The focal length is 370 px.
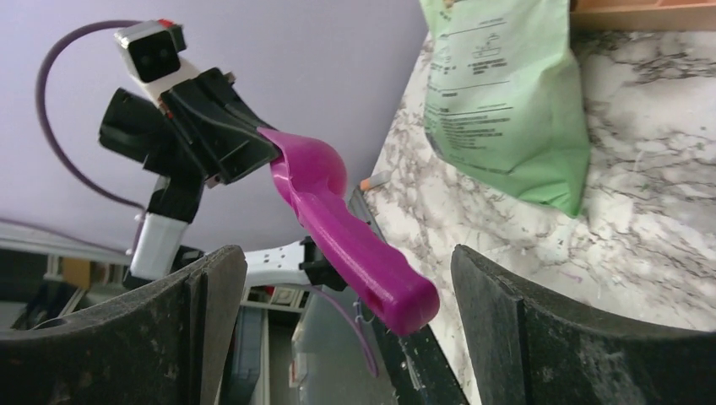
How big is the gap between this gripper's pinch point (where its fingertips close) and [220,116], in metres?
0.230

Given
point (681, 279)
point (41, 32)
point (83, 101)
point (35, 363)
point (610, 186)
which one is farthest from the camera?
point (83, 101)

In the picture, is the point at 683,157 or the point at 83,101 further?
the point at 83,101

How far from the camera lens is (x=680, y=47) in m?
0.286

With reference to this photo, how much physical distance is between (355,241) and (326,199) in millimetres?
46

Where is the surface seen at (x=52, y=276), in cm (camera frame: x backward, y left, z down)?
(-244.7, 207.7, 48.5)

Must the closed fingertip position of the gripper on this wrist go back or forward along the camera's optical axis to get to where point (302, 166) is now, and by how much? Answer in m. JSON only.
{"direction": "forward", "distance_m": 0.078}

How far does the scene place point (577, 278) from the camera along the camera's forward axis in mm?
324

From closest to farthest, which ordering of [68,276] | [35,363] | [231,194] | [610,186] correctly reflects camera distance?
[35,363]
[610,186]
[231,194]
[68,276]

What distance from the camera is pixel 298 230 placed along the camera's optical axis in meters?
0.947

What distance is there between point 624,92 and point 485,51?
0.418 feet

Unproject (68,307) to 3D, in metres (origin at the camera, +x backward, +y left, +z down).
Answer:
(-2.361, 1.899, 0.671)

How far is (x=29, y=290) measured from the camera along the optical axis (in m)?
2.532

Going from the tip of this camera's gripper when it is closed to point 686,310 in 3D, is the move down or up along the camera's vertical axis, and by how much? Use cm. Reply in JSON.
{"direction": "down", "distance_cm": 5.3}

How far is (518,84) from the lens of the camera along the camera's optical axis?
320mm

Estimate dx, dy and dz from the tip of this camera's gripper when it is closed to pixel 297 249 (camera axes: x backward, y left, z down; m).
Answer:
(-0.478, 0.101, 0.058)

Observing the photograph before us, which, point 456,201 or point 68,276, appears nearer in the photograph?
point 456,201

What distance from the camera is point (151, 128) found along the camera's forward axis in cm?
37.8

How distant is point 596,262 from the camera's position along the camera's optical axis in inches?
12.25

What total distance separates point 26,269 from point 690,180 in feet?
11.132

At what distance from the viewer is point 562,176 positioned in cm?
33.1

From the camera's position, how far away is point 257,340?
257.6 cm

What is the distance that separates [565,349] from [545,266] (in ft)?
1.083

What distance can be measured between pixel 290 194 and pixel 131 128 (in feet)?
0.828

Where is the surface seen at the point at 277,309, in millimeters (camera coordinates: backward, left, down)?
(-2771, 626, 792)

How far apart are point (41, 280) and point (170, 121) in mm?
3050

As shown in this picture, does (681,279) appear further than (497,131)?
No
